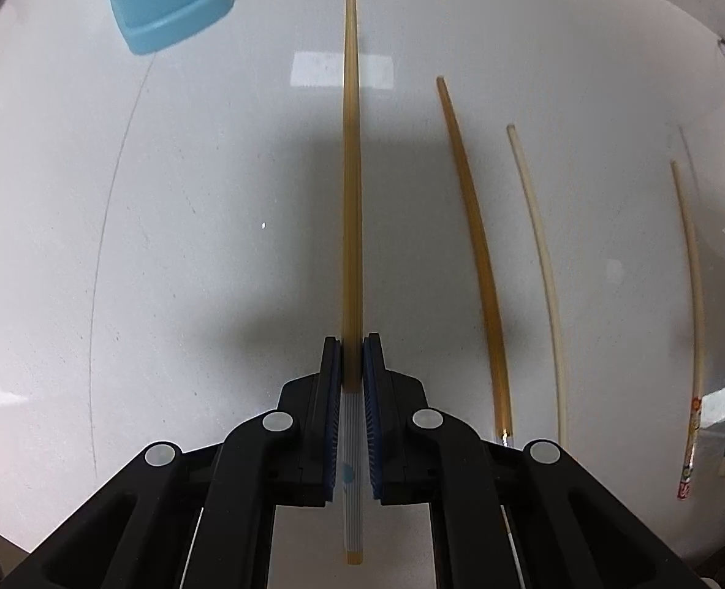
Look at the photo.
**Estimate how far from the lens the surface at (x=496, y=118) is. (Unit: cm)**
About 18.2 cm

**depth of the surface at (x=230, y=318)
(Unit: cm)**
About 15.9 cm

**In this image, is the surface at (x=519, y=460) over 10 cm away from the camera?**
No

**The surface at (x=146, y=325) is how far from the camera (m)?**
About 0.156 m

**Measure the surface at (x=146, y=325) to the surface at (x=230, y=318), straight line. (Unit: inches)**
About 1.7 in

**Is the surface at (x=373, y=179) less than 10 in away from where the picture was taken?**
Yes

